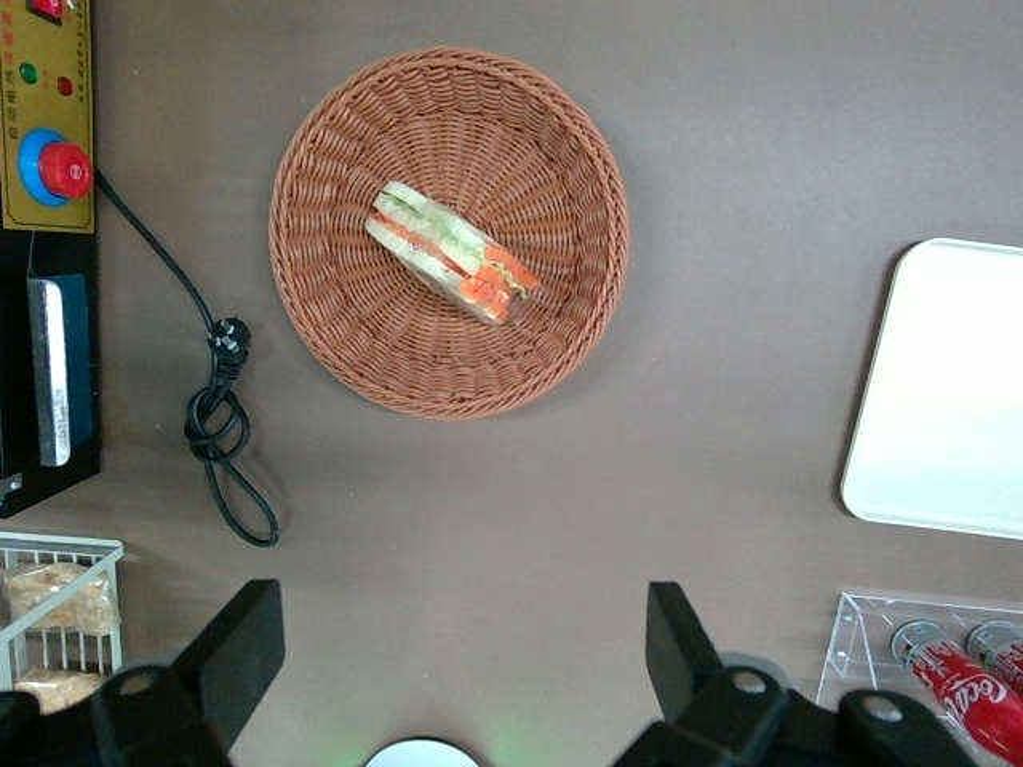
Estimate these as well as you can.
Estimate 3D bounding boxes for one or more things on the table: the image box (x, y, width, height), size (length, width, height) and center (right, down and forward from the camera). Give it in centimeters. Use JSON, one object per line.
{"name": "black power cable", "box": [96, 171, 184, 377], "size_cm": [35.9, 9.1, 3.1], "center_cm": [-27.8, -2.3, 57.1]}

